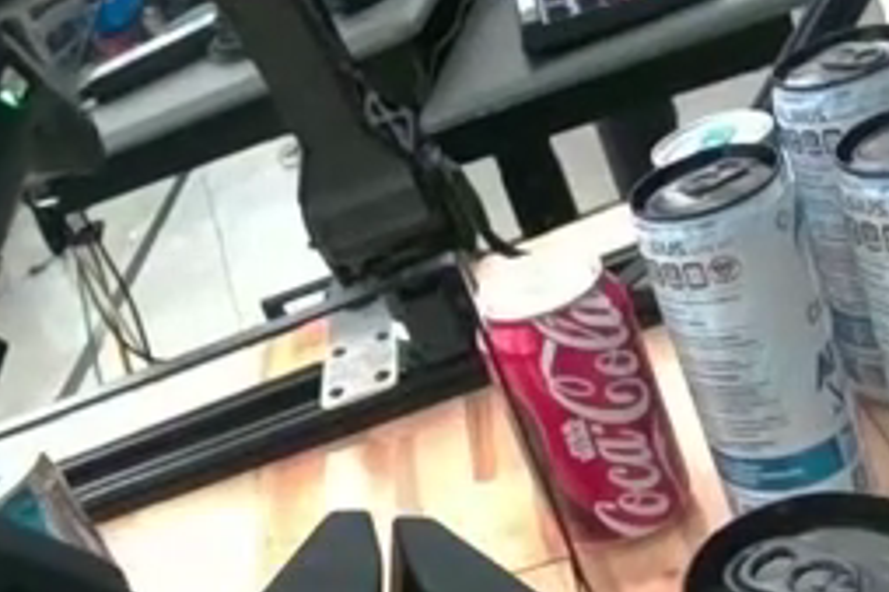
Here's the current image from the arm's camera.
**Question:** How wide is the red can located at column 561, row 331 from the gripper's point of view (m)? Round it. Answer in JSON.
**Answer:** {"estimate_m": 0.05}

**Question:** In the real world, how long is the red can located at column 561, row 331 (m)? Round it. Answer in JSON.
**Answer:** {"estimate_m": 0.13}

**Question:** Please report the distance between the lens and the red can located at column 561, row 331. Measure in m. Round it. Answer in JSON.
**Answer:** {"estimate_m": 0.45}

